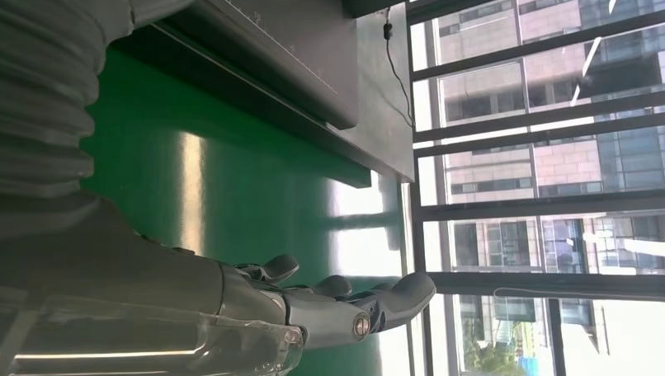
- ok so the spot at pixel <644, 298> and the spot at pixel <131, 211>, which one is further away from the camera in this shot
Reply in plain English.
- Probably the spot at pixel <644, 298>.
- What's the camera's distance to the spot at pixel <658, 218> in m? Reply in plain English.
- It's 1.93 m away.
- distance from camera to the spot at pixel <627, 117> in m? Reply in plain English.
- Depth: 2.01 m.
- Checking: how far is the spot at pixel <654, 259> from my camera right now in m? Reply in plain English.
- I'd say 1.94 m.
- What's the depth of the spot at pixel <582, 293> in this frame in m? Reply in plain English.
- Around 2.06 m.
- What is the depth value of the spot at pixel <618, 243> in m? Reply in plain English.
- 2.01 m from the camera.
